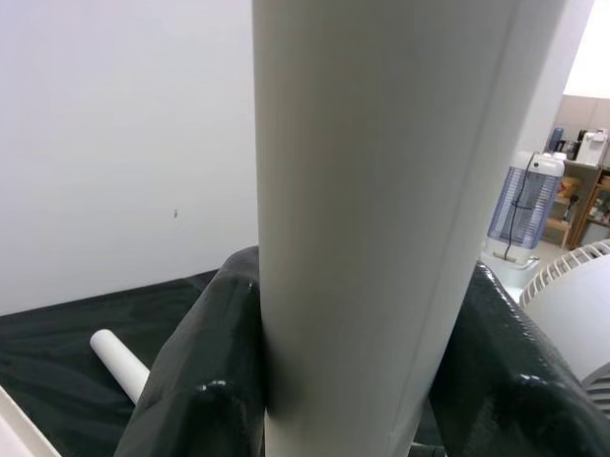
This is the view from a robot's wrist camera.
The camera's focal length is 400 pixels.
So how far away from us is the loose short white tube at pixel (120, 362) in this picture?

About 15.9 in from the camera.

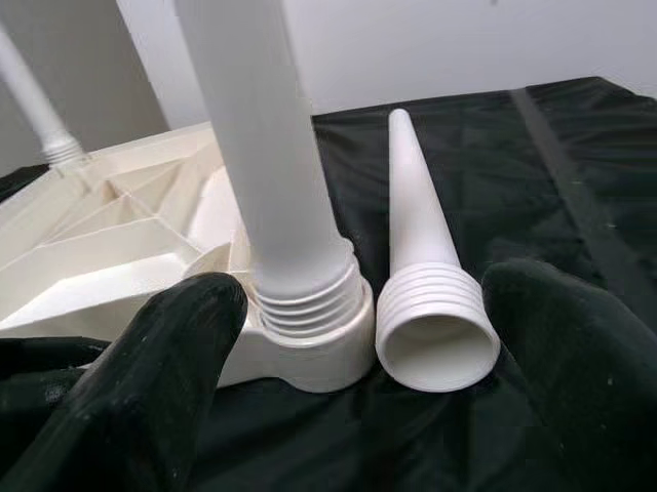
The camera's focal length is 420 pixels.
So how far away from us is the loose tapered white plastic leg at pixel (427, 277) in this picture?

About 6.9 in from the camera.

